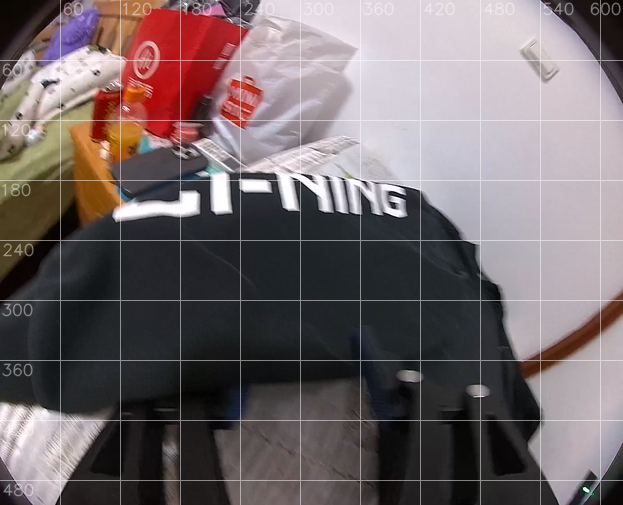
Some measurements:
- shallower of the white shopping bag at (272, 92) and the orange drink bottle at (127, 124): orange drink bottle
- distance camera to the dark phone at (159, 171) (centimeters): 25
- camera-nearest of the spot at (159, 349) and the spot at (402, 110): spot at (159, 349)
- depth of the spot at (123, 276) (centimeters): 8
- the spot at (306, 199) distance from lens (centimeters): 20
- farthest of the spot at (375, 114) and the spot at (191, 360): spot at (375, 114)
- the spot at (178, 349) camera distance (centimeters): 7
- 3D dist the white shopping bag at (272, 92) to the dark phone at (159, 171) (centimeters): 25
